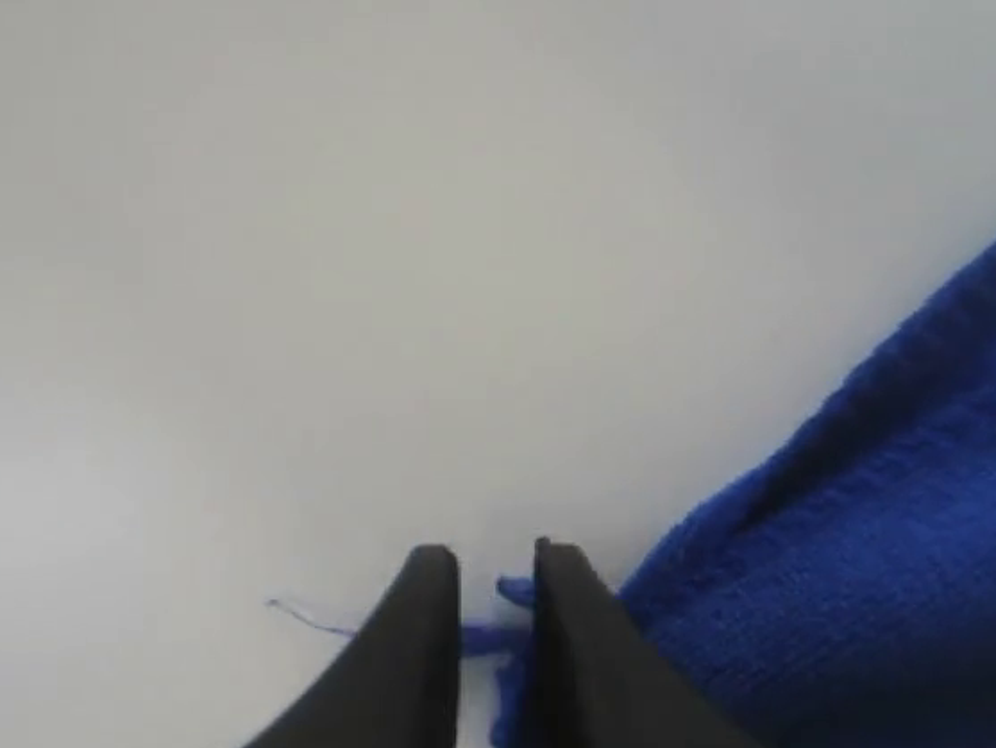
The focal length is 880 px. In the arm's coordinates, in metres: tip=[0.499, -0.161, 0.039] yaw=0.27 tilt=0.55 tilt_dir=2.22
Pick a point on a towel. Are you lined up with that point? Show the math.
Towel: pixel (880, 573)
Spot straight below the gripper: (524, 592)
Offset right in the image ~ 0.049 m
Offset up in the image ~ 0.005 m
Image right, in the arm's axes = (cos(yaw), sin(yaw)) = (cos(0.27), sin(0.27)) = (0.964, 0.267)
Image up, in the arm's axes = (-sin(yaw), cos(yaw)) = (-0.267, 0.964)
Move = offset right * image right + offset up * image up = 0.049 * (0.964, 0.267) + 0.005 * (-0.267, 0.964) = (0.046, 0.018) m
Goal = tip + move = (0.499, -0.161) + (0.046, 0.018) = (0.545, -0.143) m
Distance to move = sqrt(0.046**2 + 0.018**2) = 0.049 m
Lined up (within 0.02 m)? 0.049 >= 0.02, so no
